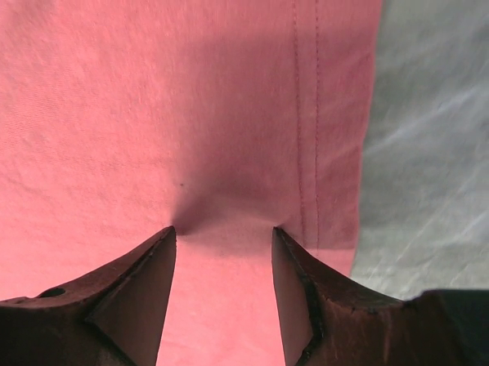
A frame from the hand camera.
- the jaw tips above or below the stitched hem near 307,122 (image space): below
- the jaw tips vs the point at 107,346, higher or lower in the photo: higher
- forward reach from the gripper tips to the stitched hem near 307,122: 9 millimeters
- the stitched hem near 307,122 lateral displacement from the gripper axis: right: 31 millimeters
